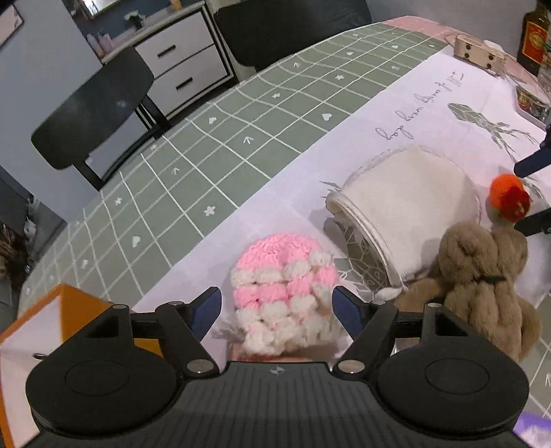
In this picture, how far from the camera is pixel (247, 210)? 26.1 centimetres
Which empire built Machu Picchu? Machu Picchu was built by the Inca Empire.
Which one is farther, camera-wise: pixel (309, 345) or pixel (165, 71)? pixel (165, 71)
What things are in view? A patterned tablecloth holds a crinkled pink item, a folded white piece, a brown plush, a small orange round object and a cardboard box, with dark chairs behind and black gripper parts in front.
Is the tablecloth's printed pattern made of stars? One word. Floral
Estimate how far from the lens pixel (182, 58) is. 138.4 centimetres
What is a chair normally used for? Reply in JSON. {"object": "chair", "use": "sitting"}
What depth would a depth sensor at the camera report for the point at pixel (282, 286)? 17.9 centimetres
